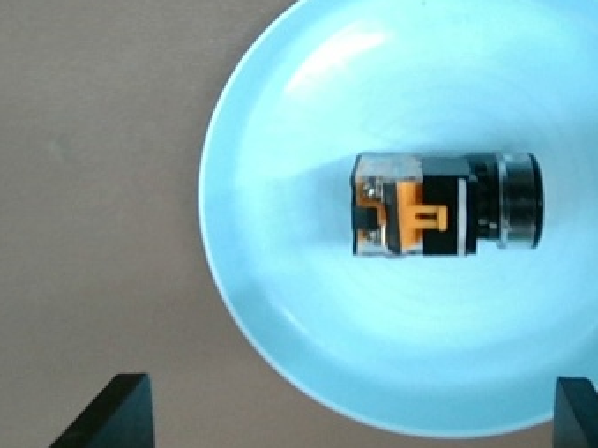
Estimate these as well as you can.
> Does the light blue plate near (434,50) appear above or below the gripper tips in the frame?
Above.
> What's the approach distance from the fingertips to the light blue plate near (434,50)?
3.8in.
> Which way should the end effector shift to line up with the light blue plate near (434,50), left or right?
Right.
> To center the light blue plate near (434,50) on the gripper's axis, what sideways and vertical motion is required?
Right by 1.0in, up by 3.7in.
